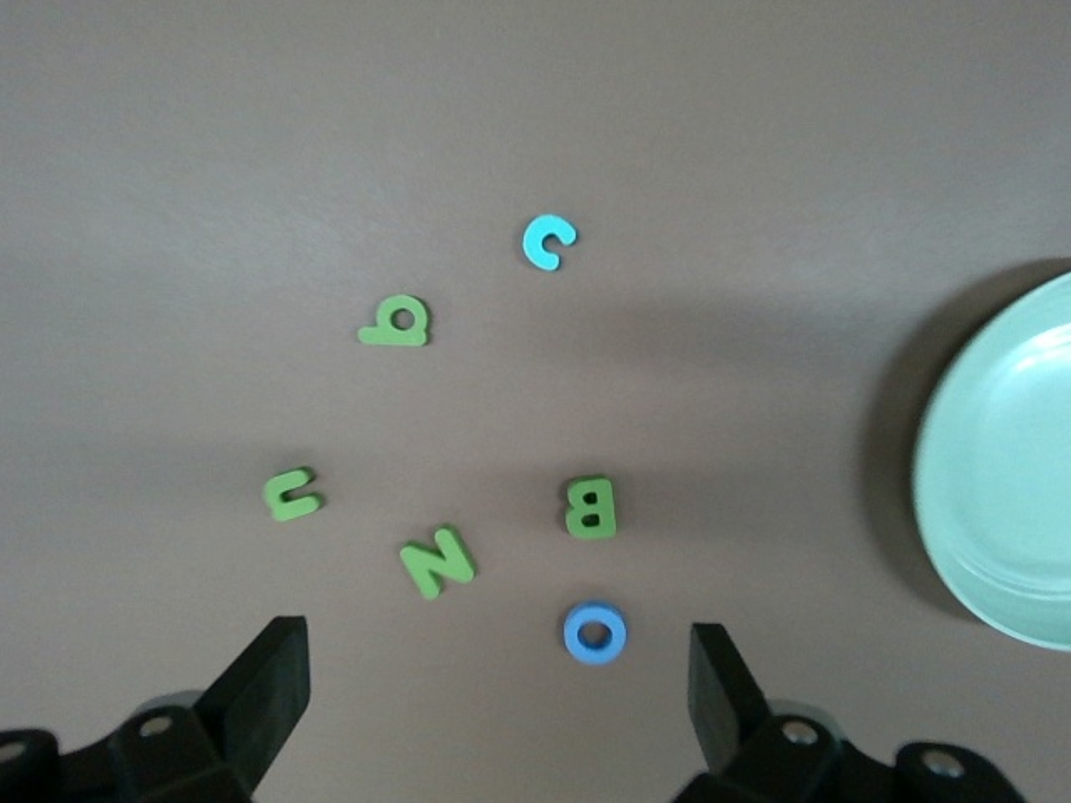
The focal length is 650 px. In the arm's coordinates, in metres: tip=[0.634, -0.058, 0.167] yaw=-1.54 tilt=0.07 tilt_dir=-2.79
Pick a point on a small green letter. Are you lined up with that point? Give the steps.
Small green letter: pixel (589, 517)
Spot straight below the gripper: (513, 478)
Gap right in the picture ≈ 0.039 m
Gap up in the picture ≈ -0.021 m
Picture right, in the arm's axes = (cos(yaw), sin(yaw)) = (cos(-1.54), sin(-1.54)) = (0.031, -1.000)
Picture up, in the arm's axes = (-sin(yaw), cos(yaw)) = (1.000, 0.031)
Move = gap right × picture right + gap up × picture up = 0.039 × (0.031, -1.000) + (-0.021) × (1.000, 0.031) = (-0.020, -0.040) m
New position = tip + move = (0.634, -0.058) + (-0.020, -0.040) = (0.614, -0.098) m
Length of the move = √((-0.020)² + (-0.040)²) = 0.045 m
Lined up (within 0.02 m)? 0.045 ≥ 0.02, so no
